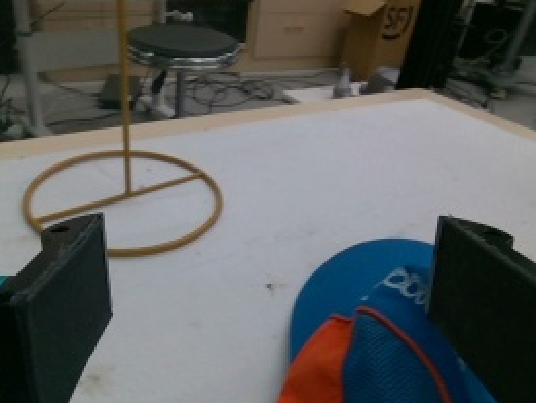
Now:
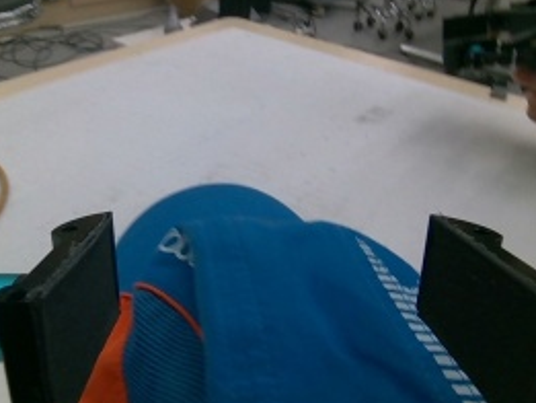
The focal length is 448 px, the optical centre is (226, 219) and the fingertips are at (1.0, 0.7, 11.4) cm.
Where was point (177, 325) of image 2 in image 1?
[403, 351]
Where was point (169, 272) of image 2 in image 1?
[394, 304]
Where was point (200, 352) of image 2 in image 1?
[428, 379]
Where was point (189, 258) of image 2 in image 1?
[416, 296]
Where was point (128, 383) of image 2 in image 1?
[346, 391]
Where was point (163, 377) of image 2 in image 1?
[387, 393]
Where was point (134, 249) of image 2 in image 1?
[340, 279]
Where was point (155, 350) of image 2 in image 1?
[380, 368]
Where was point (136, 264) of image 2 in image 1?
[345, 291]
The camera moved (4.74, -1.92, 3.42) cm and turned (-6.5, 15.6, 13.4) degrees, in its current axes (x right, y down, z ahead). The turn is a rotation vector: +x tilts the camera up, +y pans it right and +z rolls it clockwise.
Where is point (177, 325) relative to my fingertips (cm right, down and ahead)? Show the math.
In image 1: (403, 351)
Lens distortion: small
Corrected for the turn = (403, 351) rotated by (6.5, -15.6, -13.4) degrees = (289, 264)
Disparity in x = 289 - 177 = 112 px
Pixels from centre = 289 - 226 = 63 px
Depth = (focal length * move right - pixels from centre * move ahead) / disparity = (448 * 4.74 - 63 * 3.42) / 112 = (2123.52 - 215.46) / 112 = 1908.06 / 112 = 17.0 cm
Right of the camera = (x - centre x) * depth / focal length = (177 - 226) * 17.0 / 448 = -1.9 cm
Down from the camera = (y - centre y) * depth / focal length = (325 - 219) * 17.0 / 448 = 4.0 cm
Offset = (right, down, depth) - fingertips = (-1.9, 4.0, 17.0) - (1.0, 0.7, 11.4) = (-2.9, 3.3, 5.6) cm
Between the fingers? no
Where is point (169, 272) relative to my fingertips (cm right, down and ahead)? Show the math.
In image 1: (394, 304)
Lens distortion: small
Corrected for the turn = (394, 304) rotated by (6.5, -15.6, -13.4) degrees = (273, 224)
Disparity in x = 273 - 169 = 104 px
Pixels from centre = 273 - 226 = 47 px
Depth = (focal length * move right - pixels from centre * move ahead) / disparity = (448 * 4.74 - 47 * 3.42) / 104 = (2123.52 - 160.74) / 104 = 1962.78 / 104 = 18.9 cm
Right of the camera = (x - centre x) * depth / focal length = (169 - 226) * 18.9 / 448 = -2.4 cm
Down from the camera = (y - centre y) * depth / focal length = (272 - 219) * 18.9 / 448 = 2.2 cm
Offset = (right, down, depth) - fingertips = (-2.4, 2.2, 18.9) - (1.0, 0.7, 11.4) = (-3.4, 1.5, 7.5) cm
Between the fingers? no
